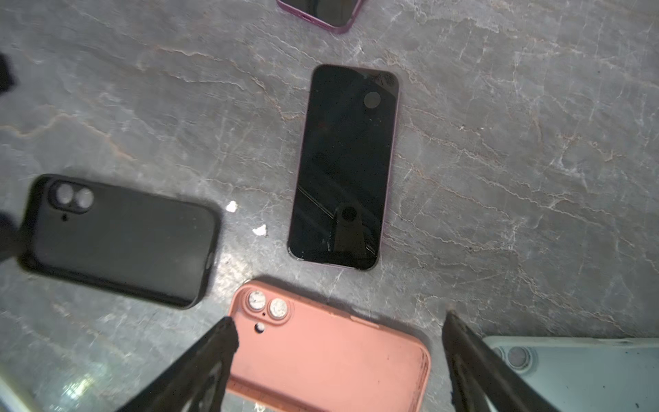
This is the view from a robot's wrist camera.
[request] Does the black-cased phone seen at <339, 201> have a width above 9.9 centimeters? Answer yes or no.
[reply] No
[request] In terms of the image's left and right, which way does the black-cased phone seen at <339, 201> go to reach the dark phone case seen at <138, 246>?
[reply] left
